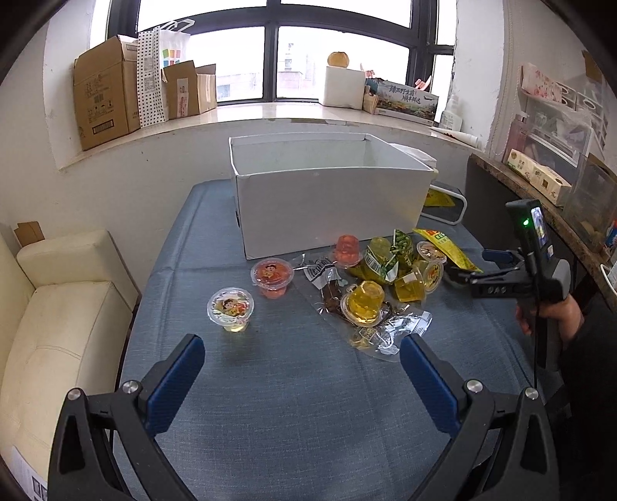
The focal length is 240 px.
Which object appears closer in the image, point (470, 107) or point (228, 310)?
point (228, 310)

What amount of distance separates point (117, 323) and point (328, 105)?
44.09 inches

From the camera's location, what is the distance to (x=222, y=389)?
0.187 metres

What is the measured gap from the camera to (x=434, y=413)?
0.224 ft

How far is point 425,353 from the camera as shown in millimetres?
86

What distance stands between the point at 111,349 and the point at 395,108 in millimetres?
1334

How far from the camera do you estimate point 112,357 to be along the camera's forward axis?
52.3cm

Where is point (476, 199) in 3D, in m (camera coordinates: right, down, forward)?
(0.675, -0.264, 0.726)

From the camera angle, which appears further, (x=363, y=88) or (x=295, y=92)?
(x=295, y=92)

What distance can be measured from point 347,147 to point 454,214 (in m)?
0.259

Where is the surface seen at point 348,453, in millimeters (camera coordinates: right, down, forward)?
(37, 156, 150)

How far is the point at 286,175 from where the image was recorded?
0.244 meters

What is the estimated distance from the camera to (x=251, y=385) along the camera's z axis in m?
0.194

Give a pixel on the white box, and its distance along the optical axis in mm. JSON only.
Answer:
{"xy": [328, 200], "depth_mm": 284}

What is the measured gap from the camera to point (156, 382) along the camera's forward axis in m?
0.067

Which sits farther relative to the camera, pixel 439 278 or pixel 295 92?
pixel 295 92

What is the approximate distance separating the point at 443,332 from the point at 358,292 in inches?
4.84

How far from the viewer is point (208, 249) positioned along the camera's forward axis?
1.057 feet
